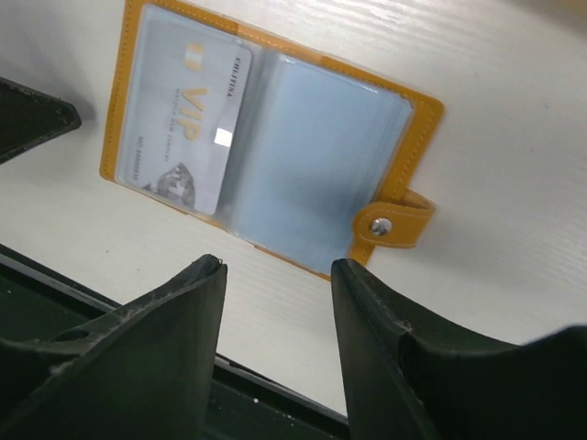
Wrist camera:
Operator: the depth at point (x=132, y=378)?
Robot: roughly 61 mm
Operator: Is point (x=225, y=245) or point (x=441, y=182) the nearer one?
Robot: point (x=441, y=182)
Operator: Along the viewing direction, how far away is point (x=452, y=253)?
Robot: roughly 195 mm
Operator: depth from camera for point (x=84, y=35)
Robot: roughly 202 mm
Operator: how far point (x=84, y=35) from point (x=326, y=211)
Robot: roughly 156 mm
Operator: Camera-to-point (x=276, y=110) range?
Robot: roughly 181 mm
